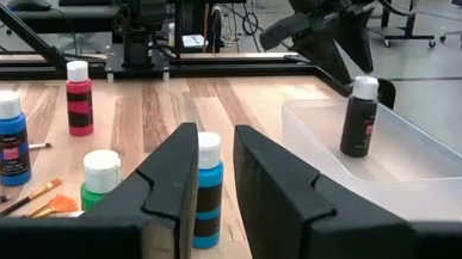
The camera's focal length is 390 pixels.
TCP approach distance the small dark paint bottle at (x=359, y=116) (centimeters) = 33.0
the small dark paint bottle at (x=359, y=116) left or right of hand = right
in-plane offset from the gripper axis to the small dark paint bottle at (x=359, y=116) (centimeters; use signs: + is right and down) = 21.0, 16.0
